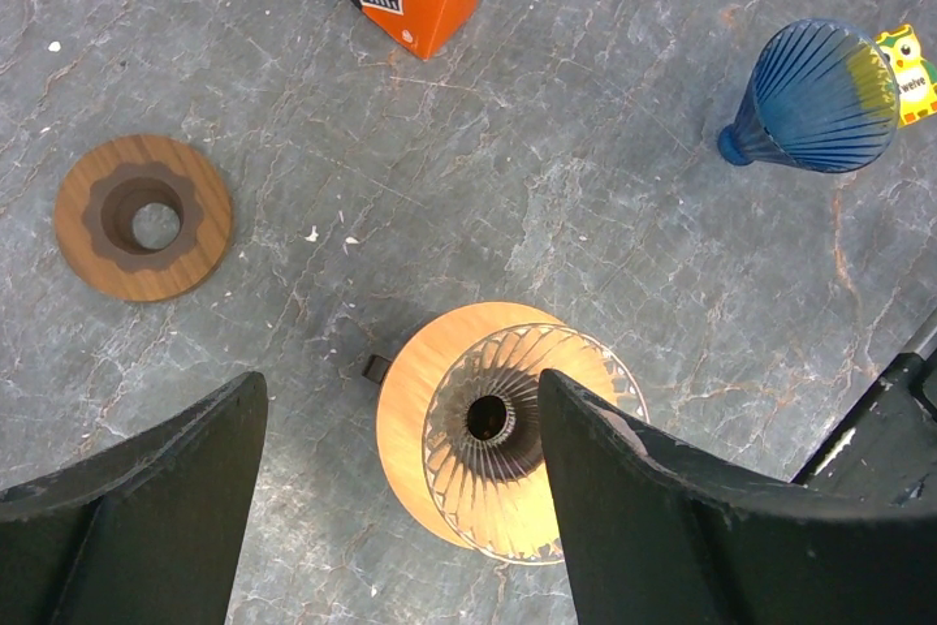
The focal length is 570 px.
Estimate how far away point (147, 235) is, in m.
0.35
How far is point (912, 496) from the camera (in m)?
0.40
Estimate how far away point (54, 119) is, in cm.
35.2
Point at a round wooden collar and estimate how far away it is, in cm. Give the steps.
Pixel: (143, 169)
Edge pixels: (54, 218), (232, 218)
Size in the image = 232 - 54 = 178 px
Real size ~ 10.0 cm
Distance = focal length * real size / size in the image = 570 * 10.0 / 178 = 32.0 cm
